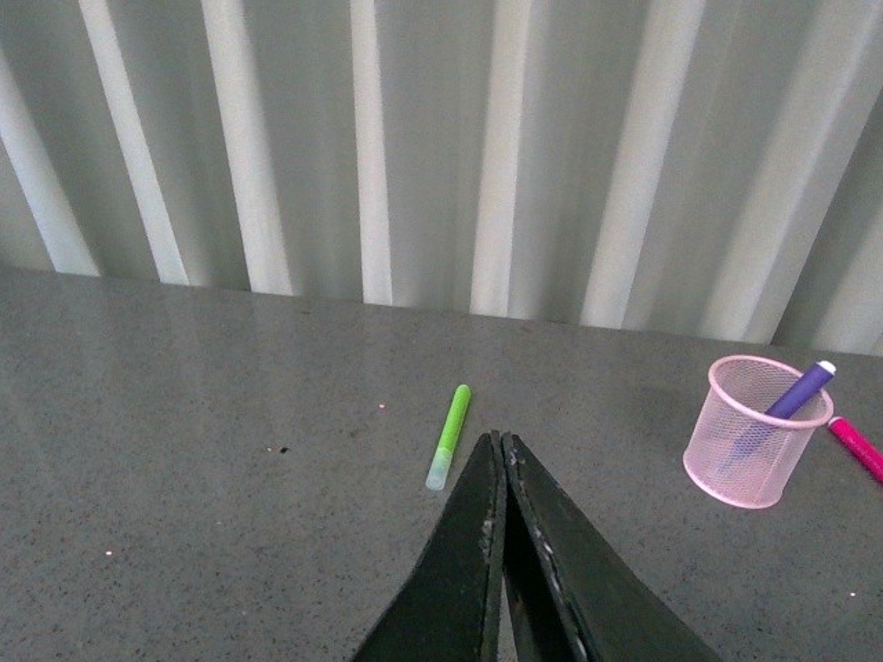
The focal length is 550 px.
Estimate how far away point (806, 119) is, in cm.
54.5
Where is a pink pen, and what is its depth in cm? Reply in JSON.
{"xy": [842, 428], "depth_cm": 53.2}
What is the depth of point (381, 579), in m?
0.382
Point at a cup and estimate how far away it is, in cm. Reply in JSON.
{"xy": [742, 454], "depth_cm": 42.8}
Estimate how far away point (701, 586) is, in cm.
38.6
